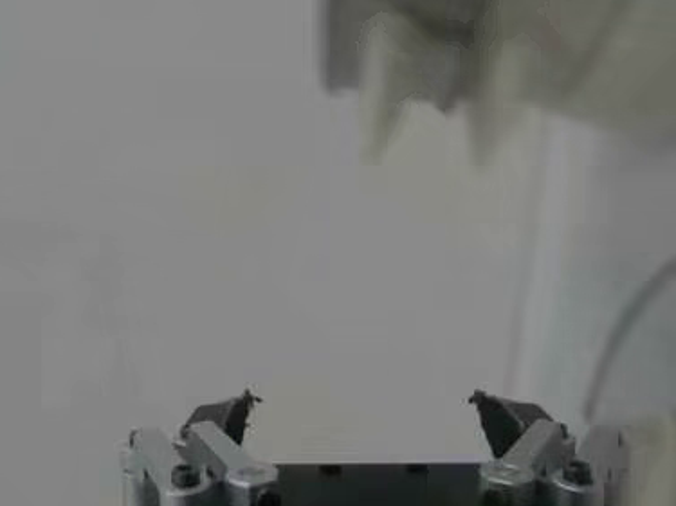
Camera-to-point (390, 427) range?
Options: 621 mm | 1598 mm | 996 mm
-> 621 mm
nearer the camera? point (332, 326) or point (660, 132)
Options: point (332, 326) | point (660, 132)
-> point (660, 132)
If you measured straight from point (437, 323) to point (2, 487) with a ruler, what would you get?
Options: 1764 mm | 725 mm | 1131 mm | 465 mm
-> 465 mm
Quick one: depth of point (2, 487)?
Options: 1086 mm | 2072 mm | 569 mm | 298 mm
-> 569 mm
